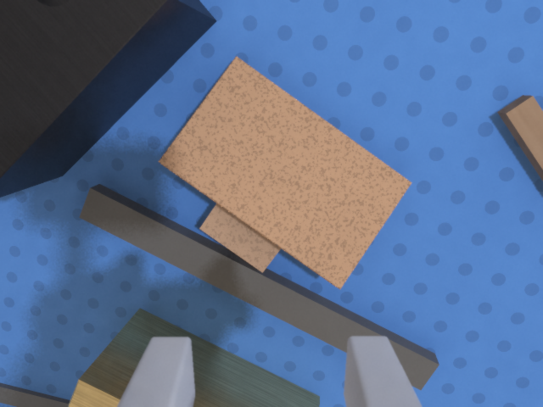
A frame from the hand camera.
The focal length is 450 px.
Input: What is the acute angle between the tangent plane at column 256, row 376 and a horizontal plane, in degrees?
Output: ~90°
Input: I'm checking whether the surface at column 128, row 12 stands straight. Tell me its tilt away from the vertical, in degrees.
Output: ~90°
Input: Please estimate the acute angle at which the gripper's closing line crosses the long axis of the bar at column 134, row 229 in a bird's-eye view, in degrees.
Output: ~26°
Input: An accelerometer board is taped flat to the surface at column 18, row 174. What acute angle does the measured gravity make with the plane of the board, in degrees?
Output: ~0°
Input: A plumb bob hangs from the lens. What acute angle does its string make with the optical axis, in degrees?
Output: ~17°
